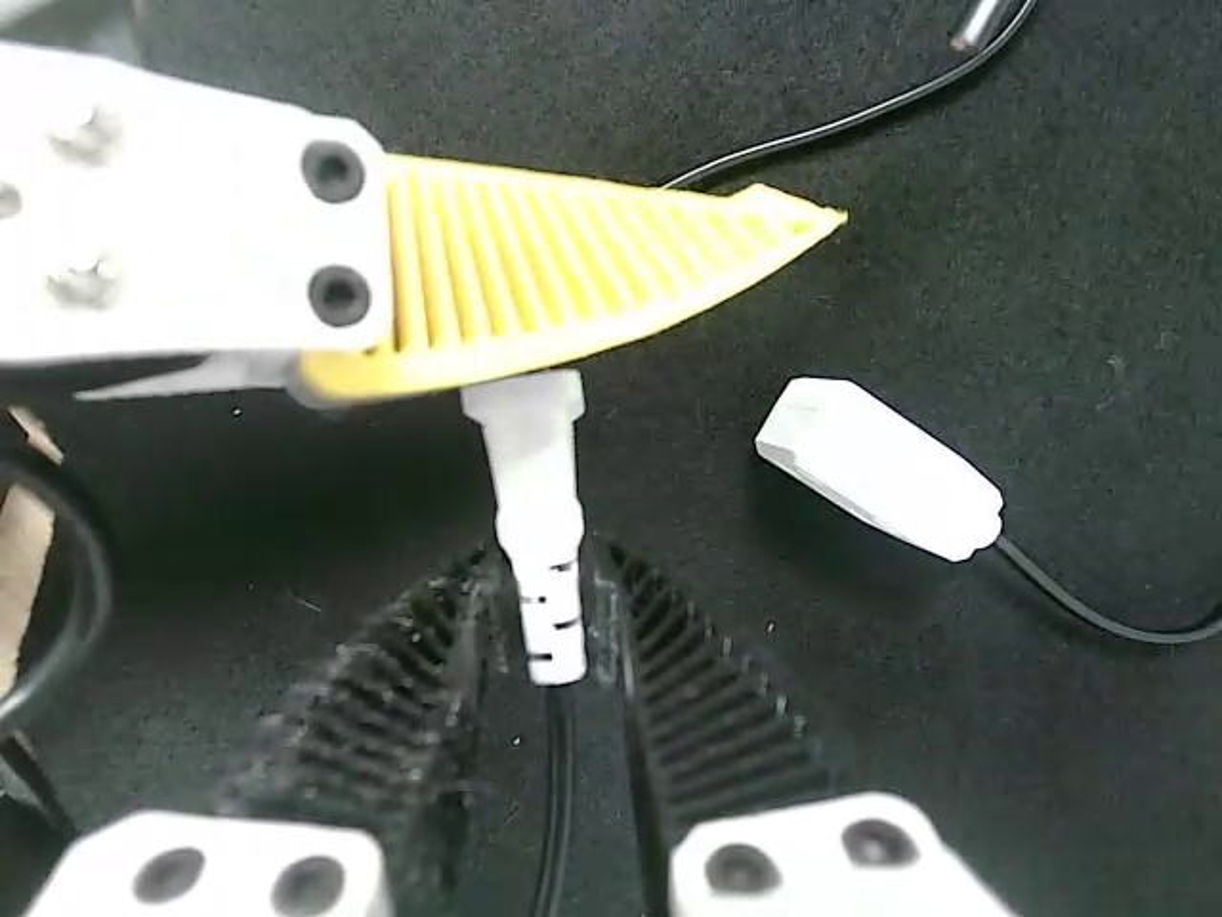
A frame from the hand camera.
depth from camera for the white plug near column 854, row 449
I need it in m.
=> 0.179 m
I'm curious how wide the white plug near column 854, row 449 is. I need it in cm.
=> 2.3 cm
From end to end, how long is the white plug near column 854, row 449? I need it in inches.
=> 2.1 in
